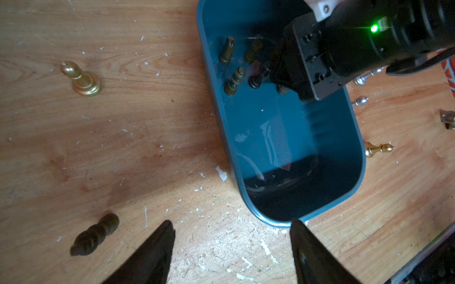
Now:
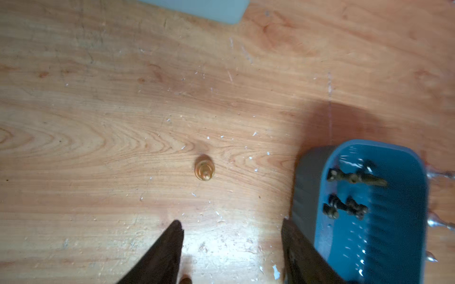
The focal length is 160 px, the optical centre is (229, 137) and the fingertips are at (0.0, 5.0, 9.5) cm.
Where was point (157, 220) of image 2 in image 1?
[42, 159]
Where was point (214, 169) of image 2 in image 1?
[99, 81]
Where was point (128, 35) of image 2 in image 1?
out of view
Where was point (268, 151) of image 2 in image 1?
[165, 52]
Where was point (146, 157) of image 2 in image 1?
[1, 90]
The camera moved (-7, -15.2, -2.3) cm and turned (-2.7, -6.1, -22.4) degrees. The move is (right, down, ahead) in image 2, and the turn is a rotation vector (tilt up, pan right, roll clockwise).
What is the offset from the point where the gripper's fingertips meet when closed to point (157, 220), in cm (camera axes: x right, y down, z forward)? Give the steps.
In image 1: (42, 159)
Lens distortion: small
Corrected for the turn = (42, 159) rotated by (2.7, 6.1, 22.4) degrees = (83, 87)
Disparity in y = 87 − 220 = -133 px
Pixels from centre = 87 − 137 = -50 px
Depth = (focal length × move down − pixels from centre × move ahead) ÷ disparity = (160 × (-15.2) − (-50) × (-2.3)) ÷ (-133) = (-2432 − 115) ÷ (-133) = -2547 ÷ (-133) = 19.2 cm
Right of the camera ≈ -8.7 cm
Down from the camera ≈ 9.4 cm
Offset = (right, down, depth) − fingertips = (-8.7, 9.4, 19.2) − (0.0, 5.0, 9.5) = (-8.7, 4.4, 9.7) cm
If I closed now, would that point be between the fingertips? no
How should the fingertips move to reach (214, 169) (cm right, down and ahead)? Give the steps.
In image 1: (99, 81)
Lens distortion: small
Corrected for the turn = (99, 81) rotated by (2.7, 6.1, 22.4) degrees = (152, 36)
Disparity in y = 36 − 169 = -133 px
Pixels from centre = 36 − 137 = -101 px
Depth = (focal length × move down − pixels from centre × move ahead) ÷ disparity = (160 × (-15.2) − (-101) × (-2.3)) ÷ (-133) = (-2432 − 232.3) ÷ (-133) = -2664.3 ÷ (-133) = 20.0 cm
Right of the camera ≈ -1.9 cm
Down from the camera ≈ 3.7 cm
Offset = (right, down, depth) − fingertips = (-1.9, 3.7, 20.0) − (0.0, 5.0, 9.5) = (-1.9, -1.3, 10.5) cm
If I closed now, would that point be between the fingertips? no
